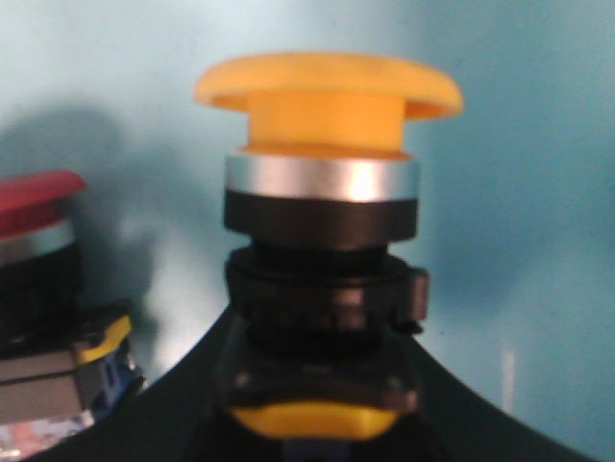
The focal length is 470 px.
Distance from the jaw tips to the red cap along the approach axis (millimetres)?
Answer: ~18 mm.
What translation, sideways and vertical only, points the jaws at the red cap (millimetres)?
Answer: Left by 72 mm, then up by 34 mm.
